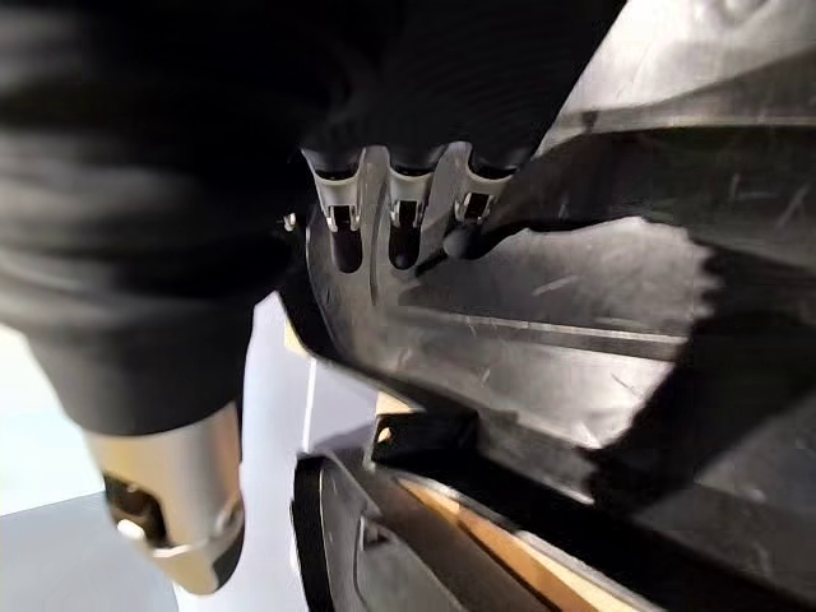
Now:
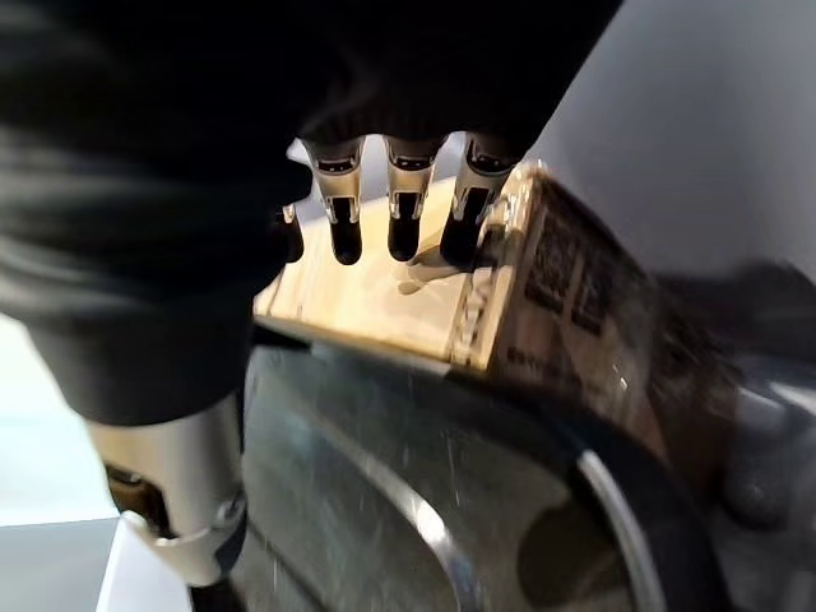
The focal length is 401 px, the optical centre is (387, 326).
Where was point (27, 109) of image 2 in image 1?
on the gripper
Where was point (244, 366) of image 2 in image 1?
on the gripper
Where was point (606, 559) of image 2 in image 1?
out of view
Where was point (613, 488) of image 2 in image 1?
out of view
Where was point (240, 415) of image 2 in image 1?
on the gripper
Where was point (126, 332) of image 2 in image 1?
on the gripper
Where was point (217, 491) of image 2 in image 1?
on the gripper
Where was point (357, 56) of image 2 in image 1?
on the gripper
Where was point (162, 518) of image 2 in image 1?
on the gripper
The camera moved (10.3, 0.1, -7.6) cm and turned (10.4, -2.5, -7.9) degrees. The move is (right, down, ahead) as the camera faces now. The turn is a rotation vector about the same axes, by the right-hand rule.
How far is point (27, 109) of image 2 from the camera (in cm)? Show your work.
In image 1: it moves with the camera, so can't triangulate
Depth ≈ 3.9 cm
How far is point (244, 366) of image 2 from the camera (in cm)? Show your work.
In image 1: it moves with the camera, so can't triangulate
Depth ≈ 7.1 cm
